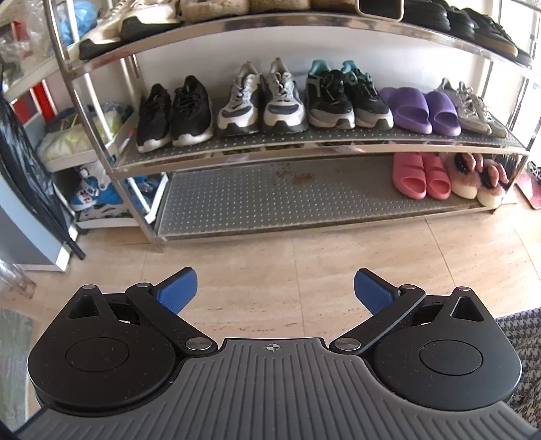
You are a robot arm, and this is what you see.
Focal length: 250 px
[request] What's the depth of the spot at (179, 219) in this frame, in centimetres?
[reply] 71.1 centimetres.
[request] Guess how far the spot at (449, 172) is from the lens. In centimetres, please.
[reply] 70.9 centimetres.
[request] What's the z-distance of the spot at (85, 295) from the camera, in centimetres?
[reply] That's 7.3 centimetres.
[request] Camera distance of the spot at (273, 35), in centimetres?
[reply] Maybe 54.1 centimetres.
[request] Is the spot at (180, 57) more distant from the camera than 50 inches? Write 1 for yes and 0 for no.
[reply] 0
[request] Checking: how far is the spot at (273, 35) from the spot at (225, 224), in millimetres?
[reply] Just about 530 millimetres.
